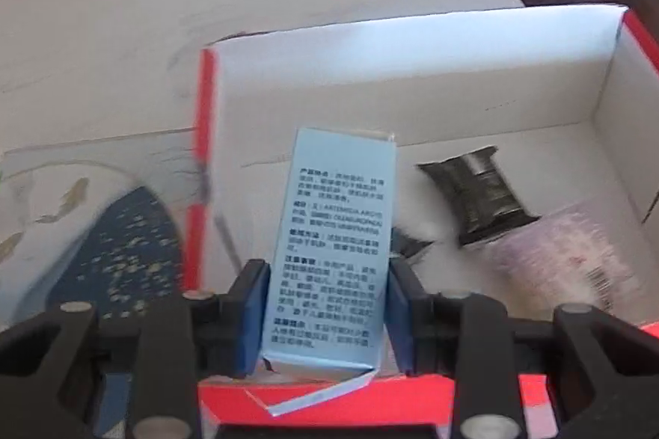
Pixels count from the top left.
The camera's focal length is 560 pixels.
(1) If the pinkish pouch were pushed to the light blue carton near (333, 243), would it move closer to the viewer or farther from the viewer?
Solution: closer
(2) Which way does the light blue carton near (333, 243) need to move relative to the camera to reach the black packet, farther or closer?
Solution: farther
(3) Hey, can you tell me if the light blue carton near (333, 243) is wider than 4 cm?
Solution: No.
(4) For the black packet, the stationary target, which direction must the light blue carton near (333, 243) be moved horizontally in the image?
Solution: right
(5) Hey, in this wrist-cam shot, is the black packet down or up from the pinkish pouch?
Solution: up
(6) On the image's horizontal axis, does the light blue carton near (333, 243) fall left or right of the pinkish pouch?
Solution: left
